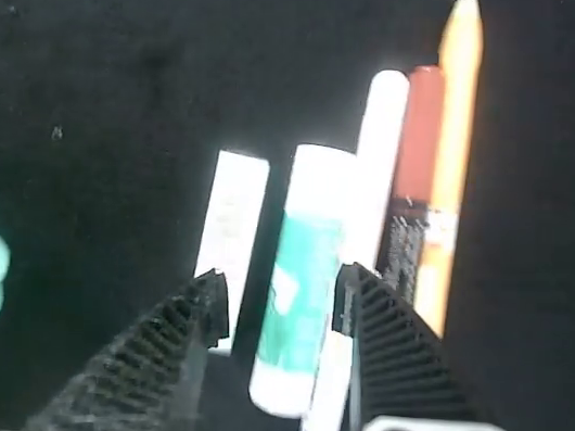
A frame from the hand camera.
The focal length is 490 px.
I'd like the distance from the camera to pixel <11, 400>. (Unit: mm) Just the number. 168
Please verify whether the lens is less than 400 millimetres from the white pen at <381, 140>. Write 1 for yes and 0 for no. 1
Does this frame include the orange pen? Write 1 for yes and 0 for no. 1
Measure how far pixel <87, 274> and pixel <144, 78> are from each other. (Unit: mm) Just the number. 69
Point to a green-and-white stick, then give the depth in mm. <303, 282>, 155 millimetres
